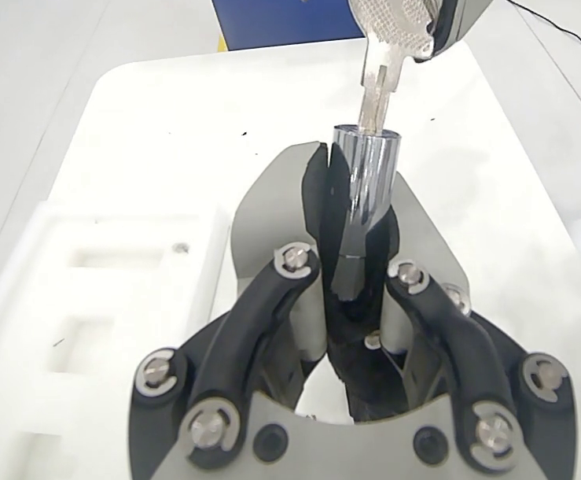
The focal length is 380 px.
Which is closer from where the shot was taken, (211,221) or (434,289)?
(434,289)

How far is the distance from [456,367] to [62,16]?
2.425 meters

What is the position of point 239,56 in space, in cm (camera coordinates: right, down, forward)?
(-8.6, -29.7, 59.4)

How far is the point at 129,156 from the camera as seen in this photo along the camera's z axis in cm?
51.7

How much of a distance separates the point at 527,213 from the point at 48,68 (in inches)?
77.28

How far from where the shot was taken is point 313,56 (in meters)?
0.570

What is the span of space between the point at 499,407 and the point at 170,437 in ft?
0.182

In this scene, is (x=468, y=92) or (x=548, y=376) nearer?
(x=548, y=376)

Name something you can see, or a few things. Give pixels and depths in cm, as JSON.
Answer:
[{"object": "lock", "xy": [367, 161], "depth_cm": 9.3}, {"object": "worktop", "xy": [188, 111], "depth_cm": 54.8}]

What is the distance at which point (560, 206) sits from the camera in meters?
1.014

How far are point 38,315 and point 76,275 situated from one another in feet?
0.151

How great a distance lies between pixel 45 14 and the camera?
6.223 ft

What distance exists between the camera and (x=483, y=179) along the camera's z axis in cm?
41.7

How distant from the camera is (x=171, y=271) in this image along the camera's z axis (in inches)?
15.28

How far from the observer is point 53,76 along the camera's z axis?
1629 millimetres

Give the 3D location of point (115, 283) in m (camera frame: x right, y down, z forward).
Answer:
(-0.164, 0.040, 0.394)

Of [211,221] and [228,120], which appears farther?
[228,120]

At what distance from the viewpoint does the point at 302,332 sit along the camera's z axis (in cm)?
9.1
